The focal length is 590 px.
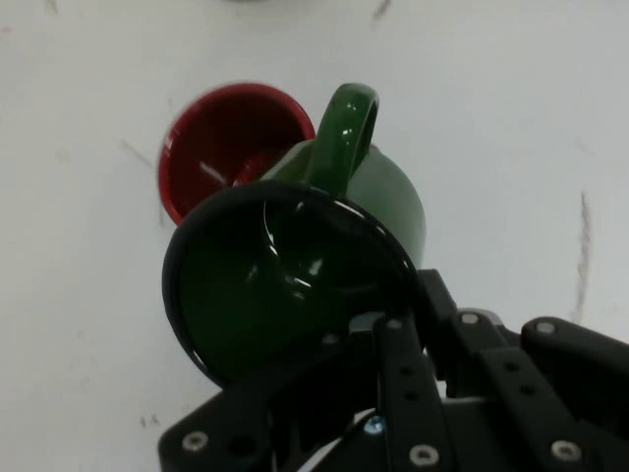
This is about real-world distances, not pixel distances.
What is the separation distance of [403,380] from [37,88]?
0.49 meters

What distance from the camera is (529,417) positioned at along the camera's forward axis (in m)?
0.10

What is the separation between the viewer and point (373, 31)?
43.5 cm

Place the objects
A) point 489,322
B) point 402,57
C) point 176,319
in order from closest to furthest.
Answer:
1. point 489,322
2. point 176,319
3. point 402,57

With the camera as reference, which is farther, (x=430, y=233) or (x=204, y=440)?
(x=430, y=233)

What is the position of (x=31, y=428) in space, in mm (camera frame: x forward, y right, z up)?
(451, -213, -145)

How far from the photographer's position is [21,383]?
46.2 cm

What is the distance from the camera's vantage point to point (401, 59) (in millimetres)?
425

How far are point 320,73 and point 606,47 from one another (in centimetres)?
19.2

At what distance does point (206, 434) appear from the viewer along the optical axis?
11.2cm

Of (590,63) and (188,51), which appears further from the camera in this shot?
(188,51)

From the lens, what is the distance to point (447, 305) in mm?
166

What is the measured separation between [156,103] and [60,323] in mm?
187

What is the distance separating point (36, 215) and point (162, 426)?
202 mm

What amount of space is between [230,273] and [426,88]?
25.1cm

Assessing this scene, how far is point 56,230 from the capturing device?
48.0 centimetres

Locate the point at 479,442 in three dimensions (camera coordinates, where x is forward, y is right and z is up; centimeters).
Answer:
(10.6, 2.9, -3.7)

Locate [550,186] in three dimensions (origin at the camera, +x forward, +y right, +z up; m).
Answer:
(0.382, 0.150, 0.031)

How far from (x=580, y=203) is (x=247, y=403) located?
31.5 cm

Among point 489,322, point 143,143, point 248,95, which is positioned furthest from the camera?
point 143,143

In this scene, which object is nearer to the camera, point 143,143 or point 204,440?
point 204,440

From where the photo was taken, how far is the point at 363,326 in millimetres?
156

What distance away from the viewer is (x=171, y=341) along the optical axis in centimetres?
43.5
